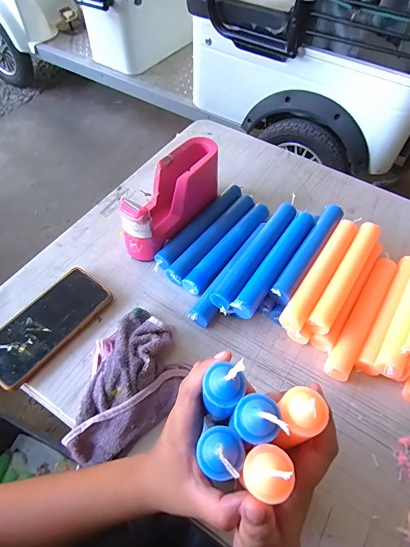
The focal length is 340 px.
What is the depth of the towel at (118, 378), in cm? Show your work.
Edge pixels: (153, 316), (82, 467)
True size ≈ 19.0 cm
Size in the image = √((153 - 82)² + (467 - 316)²) = 167 px
Distance from the camera = focal length × true size / size in the image = 340 × 19.0 / 167 = 38.7 cm
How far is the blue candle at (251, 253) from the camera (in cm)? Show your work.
Edge pixels: (290, 203), (216, 307)
True size ≈ 17.9 cm
Size in the image = √((290 - 216)² + (307 - 203)²) = 128 px
Distance from the camera = focal length × true size / size in the image = 340 × 17.9 / 128 = 47.5 cm
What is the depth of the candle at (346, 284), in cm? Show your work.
Edge pixels: (374, 224), (313, 333)
True size ≈ 16.7 cm
Size in the image = √((374 - 313)² + (333 - 224)²) = 125 px
Distance from the camera = focal length × true size / size in the image = 340 × 16.7 / 125 = 45.4 cm
